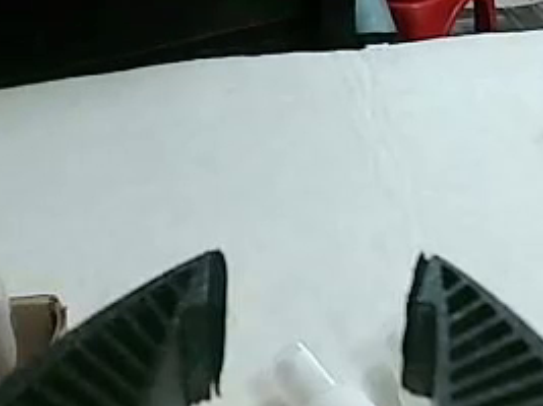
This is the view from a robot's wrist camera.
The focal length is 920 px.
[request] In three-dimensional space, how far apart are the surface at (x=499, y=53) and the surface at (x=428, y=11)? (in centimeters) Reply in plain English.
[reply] The surface at (x=499, y=53) and the surface at (x=428, y=11) sit about 89.0 cm from each other.
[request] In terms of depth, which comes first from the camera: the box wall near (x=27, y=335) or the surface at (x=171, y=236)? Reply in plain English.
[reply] From the camera's viewpoint, the closer of the box wall near (x=27, y=335) and the surface at (x=171, y=236) is the box wall near (x=27, y=335).
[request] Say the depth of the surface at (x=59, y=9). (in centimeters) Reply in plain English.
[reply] Relative to the camera, the surface at (x=59, y=9) sits at a depth of 58.8 cm.
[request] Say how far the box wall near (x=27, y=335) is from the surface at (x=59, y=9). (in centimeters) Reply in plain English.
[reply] The Euclidean distance from the box wall near (x=27, y=335) to the surface at (x=59, y=9) measures 37.7 cm.
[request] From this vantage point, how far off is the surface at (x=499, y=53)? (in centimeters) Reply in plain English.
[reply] From the viewpoint of this photo, the surface at (x=499, y=53) is 45.1 cm away.
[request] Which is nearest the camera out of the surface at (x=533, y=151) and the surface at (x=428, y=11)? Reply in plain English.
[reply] For the surface at (x=533, y=151) versus the surface at (x=428, y=11), closer to the camera is the surface at (x=533, y=151).
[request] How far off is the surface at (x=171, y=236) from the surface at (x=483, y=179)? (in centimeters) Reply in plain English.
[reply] Between the surface at (x=483, y=179) and the surface at (x=171, y=236), the distance is 12.5 cm.
